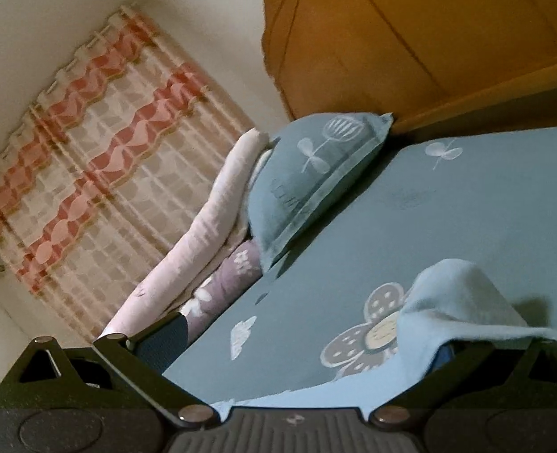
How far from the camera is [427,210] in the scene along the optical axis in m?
0.406

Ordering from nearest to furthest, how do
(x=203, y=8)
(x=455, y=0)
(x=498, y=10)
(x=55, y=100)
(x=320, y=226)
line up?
(x=498, y=10) → (x=455, y=0) → (x=320, y=226) → (x=203, y=8) → (x=55, y=100)

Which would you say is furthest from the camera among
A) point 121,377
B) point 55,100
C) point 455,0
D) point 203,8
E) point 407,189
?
point 55,100

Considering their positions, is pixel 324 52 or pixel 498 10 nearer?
pixel 498 10

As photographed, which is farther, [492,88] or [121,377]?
[492,88]

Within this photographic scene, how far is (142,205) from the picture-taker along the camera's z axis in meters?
2.329

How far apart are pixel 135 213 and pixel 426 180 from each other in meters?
2.262

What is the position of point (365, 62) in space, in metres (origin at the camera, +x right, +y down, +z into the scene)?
(0.172, -0.334, 0.598)

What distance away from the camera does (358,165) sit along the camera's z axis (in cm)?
69.9

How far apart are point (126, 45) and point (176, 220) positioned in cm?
149.0

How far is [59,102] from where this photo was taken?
2.158m

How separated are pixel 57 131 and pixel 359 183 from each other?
8.335ft

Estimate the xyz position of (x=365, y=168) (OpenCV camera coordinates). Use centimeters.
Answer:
(19.8, -13.4, 73.8)

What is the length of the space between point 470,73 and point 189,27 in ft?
8.095

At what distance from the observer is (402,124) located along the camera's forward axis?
62.6 cm

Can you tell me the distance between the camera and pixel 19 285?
2.271 m

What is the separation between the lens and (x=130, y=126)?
2.263 metres

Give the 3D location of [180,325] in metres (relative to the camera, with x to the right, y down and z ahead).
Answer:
(-0.039, 0.038, 0.122)

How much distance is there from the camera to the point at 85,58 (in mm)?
2140

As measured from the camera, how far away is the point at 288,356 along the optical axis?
399mm

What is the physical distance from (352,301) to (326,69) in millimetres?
649

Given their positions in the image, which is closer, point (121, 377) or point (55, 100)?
point (121, 377)

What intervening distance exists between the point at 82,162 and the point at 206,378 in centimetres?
232.1
